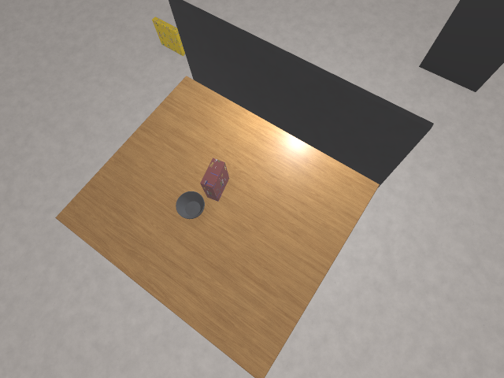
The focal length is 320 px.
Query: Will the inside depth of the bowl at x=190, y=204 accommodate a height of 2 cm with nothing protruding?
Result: Yes
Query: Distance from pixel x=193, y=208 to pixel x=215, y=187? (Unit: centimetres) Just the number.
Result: 15
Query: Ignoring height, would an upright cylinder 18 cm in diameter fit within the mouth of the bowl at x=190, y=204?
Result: No
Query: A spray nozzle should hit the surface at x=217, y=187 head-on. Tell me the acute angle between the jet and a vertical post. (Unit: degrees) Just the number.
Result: 90
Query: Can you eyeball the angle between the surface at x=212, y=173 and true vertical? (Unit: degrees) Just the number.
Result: 90
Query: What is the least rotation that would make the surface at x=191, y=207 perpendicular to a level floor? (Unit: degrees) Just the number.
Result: 90
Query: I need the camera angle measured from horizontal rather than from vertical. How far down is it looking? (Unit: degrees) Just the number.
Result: 69
